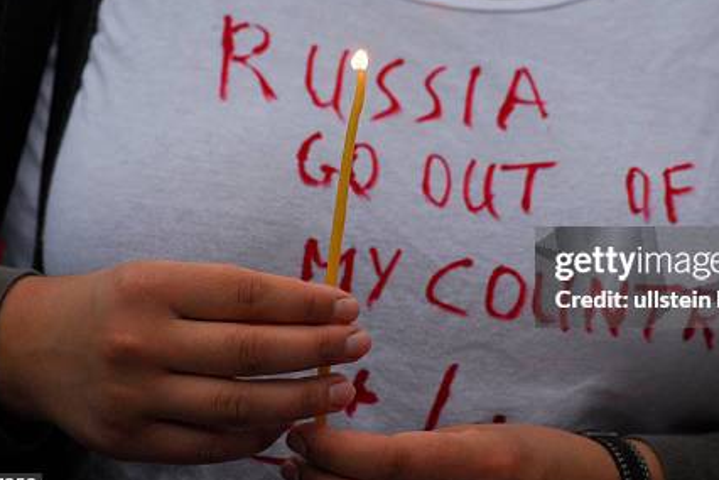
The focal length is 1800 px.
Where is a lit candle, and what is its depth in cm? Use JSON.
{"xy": [345, 181], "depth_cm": 74.5}
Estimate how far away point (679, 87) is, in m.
0.910
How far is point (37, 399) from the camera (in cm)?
82.0
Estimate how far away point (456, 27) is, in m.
0.905
